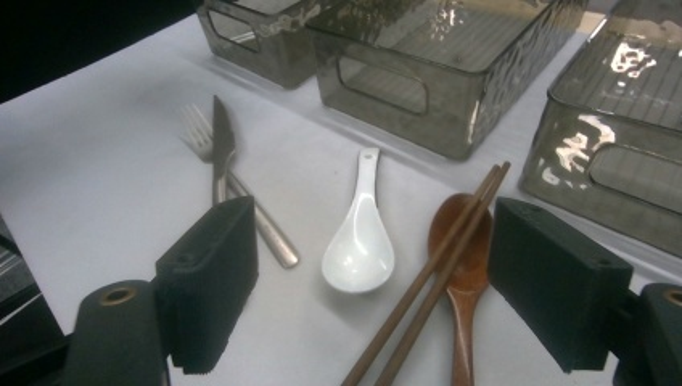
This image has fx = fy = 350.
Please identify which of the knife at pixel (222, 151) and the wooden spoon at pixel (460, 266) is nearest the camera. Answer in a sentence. The wooden spoon is nearer.
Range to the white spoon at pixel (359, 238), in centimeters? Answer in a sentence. The white spoon at pixel (359, 238) sits about 21.9 centimetres away.
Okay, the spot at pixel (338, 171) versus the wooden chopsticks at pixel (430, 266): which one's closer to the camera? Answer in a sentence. The wooden chopsticks at pixel (430, 266) is nearer.
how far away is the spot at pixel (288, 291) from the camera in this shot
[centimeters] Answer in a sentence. The depth is 21.6 centimetres.
